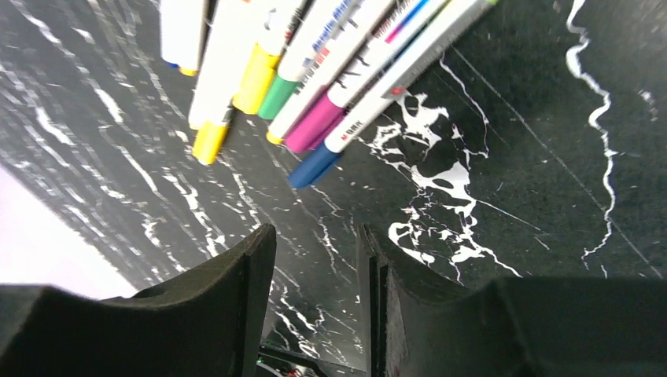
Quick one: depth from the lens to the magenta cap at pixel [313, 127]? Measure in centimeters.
16.5cm
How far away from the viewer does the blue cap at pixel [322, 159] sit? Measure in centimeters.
17.8cm
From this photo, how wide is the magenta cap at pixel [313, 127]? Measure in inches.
0.5in
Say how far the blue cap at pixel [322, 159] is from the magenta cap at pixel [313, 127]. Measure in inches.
0.8in
